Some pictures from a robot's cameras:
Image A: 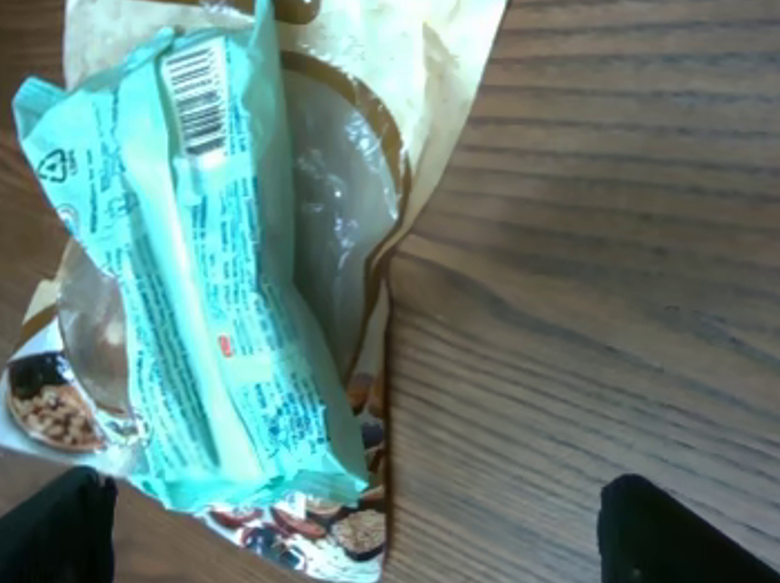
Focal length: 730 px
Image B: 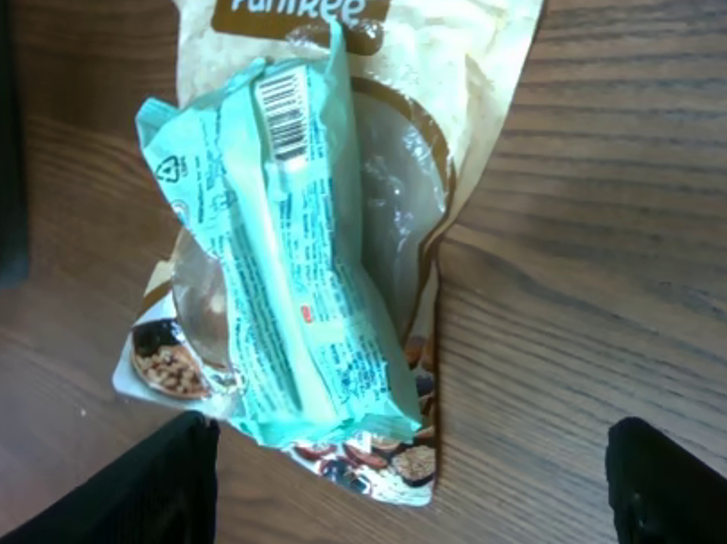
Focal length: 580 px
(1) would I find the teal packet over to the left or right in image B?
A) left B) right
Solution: A
